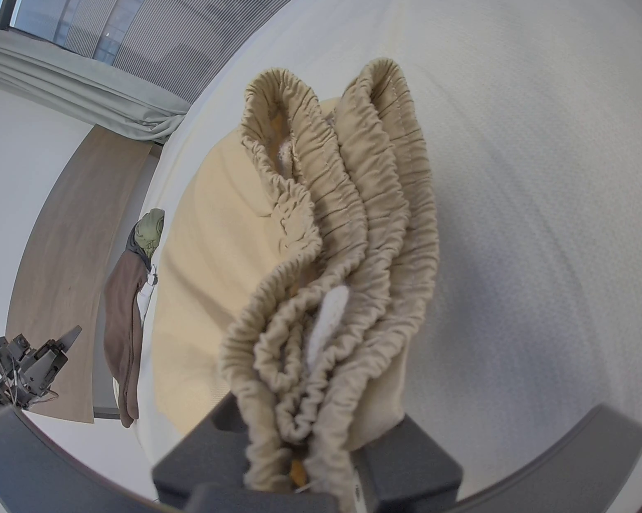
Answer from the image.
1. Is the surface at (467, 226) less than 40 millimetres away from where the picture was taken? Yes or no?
No.
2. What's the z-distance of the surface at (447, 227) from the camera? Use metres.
0.073 metres.
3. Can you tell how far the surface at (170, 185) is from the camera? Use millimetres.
444 millimetres.
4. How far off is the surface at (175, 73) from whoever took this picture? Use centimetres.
77.2 centimetres.
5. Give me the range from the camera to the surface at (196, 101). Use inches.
36.0 inches.
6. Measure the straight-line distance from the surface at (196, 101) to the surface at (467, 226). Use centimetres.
143.2 centimetres.
